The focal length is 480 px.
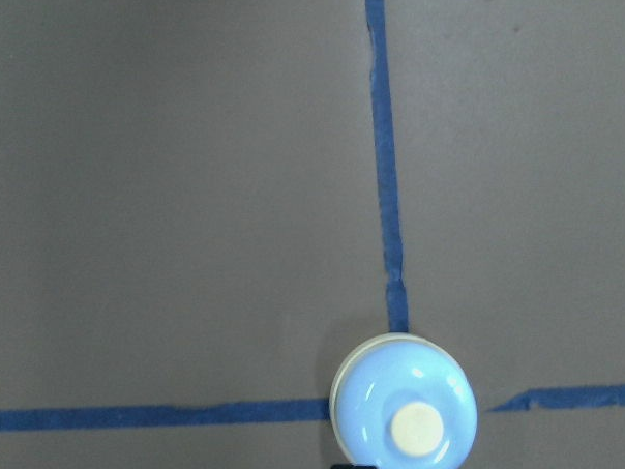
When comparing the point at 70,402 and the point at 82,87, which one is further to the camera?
the point at 82,87

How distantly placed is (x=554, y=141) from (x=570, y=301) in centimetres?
8.2

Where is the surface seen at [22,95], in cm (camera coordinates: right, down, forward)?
(-15.1, -7.2, 24.8)

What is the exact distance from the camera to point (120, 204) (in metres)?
0.240

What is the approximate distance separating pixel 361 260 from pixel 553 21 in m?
0.164

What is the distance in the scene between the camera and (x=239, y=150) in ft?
0.803

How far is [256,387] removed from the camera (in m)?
0.229

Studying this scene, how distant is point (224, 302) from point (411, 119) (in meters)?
0.133

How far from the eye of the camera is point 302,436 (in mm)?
225

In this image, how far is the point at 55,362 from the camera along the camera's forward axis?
229mm

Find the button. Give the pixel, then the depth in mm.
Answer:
(415,427), 185 mm

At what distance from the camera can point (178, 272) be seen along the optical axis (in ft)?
0.774

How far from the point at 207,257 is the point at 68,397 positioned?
93 mm

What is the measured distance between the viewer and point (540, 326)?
0.234m

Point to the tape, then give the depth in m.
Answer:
(385,195), 0.242 m

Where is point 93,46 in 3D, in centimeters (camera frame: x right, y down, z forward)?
(-11.6, -10.0, 25.2)

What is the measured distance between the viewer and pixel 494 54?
25.2 cm
